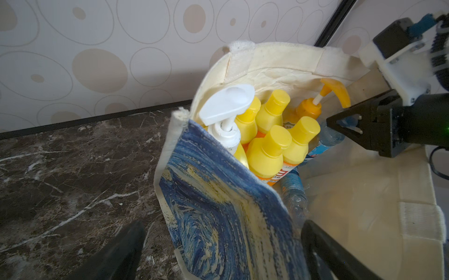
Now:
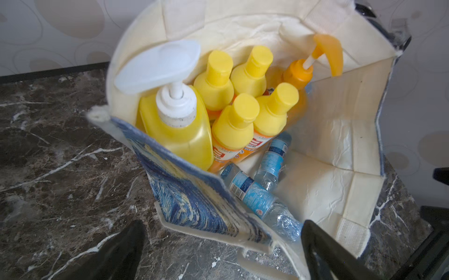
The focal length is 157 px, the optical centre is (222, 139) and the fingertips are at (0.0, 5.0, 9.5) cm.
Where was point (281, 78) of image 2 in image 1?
[294, 114]
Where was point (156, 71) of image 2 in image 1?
[227, 107]
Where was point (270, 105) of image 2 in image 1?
[295, 135]
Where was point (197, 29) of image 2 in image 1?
[242, 76]
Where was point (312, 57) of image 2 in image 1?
[321, 95]
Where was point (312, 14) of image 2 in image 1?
[318, 66]
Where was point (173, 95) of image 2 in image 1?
[225, 128]
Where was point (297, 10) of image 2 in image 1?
[307, 64]
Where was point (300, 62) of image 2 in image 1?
[310, 100]
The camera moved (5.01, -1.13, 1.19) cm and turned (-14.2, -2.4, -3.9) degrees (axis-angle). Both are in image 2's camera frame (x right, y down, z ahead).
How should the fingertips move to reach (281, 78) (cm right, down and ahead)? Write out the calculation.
Same point in image 1: (294, 114)
Lens distortion: small
Corrected for the turn = (294, 114) rotated by (14.2, 2.4, 3.9) degrees = (311, 76)
Disparity in x = 311 − 281 = 30 px
Pixels from centre = 311 − 222 = 89 px
Depth = (focal length × move right − pixels from centre × move ahead) / disparity = (157 × 5.01 − 89 × 1.19) / 30 = (786.57 − 105.91) / 30 = 680.66 / 30 = 22.7 cm
Right of the camera ≈ 8.5 cm
Down from the camera ≈ -8.2 cm
From the fingertips = (right, down, depth) − fingertips = (8.5, -8.2, 22.7) − (0.0, 5.0, 9.5) = (8.5, -13.2, 13.2) cm
If I closed now, would that point be between the fingertips? no
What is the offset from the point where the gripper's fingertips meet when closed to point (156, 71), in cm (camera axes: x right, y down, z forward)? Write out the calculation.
Same point in image 1: (227, 107)
Lens distortion: small
Corrected for the turn = (227, 107) rotated by (14.2, 2.4, 3.9) degrees = (238, 64)
Disparity in x = 238 − 156 = 82 px
Pixels from centre = 238 − 222 = 16 px
Depth = (focal length × move right − pixels from centre × move ahead) / disparity = (157 × 5.01 − 16 × 1.19) / 82 = (786.57 − 19.04) / 82 = 767.53 / 82 = 9.4 cm
Right of the camera ≈ -3.9 cm
Down from the camera ≈ -3.8 cm
From the fingertips = (right, down, depth) − fingertips = (-3.9, -3.8, 9.4) − (0.0, 5.0, 9.5) = (-3.9, -8.8, -0.1) cm
If I closed now, would that point be between the fingertips? no
